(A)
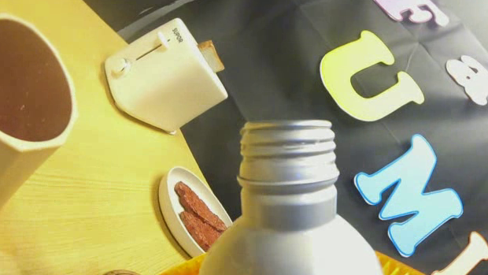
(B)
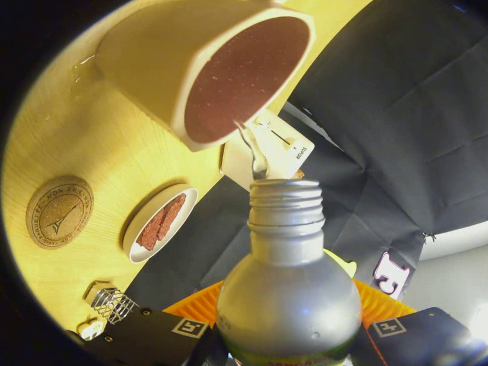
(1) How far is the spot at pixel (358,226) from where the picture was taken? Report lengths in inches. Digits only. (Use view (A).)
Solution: 23.7
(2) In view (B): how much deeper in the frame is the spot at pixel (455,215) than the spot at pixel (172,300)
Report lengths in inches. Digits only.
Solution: 7.5
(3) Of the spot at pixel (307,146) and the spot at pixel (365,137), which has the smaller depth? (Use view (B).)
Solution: spot at pixel (307,146)
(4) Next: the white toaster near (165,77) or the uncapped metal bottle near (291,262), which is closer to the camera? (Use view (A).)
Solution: uncapped metal bottle
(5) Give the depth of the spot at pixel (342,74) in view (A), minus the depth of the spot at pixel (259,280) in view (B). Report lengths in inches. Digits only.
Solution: 25.2
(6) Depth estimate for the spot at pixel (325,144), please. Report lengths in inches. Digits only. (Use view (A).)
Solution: 3.0
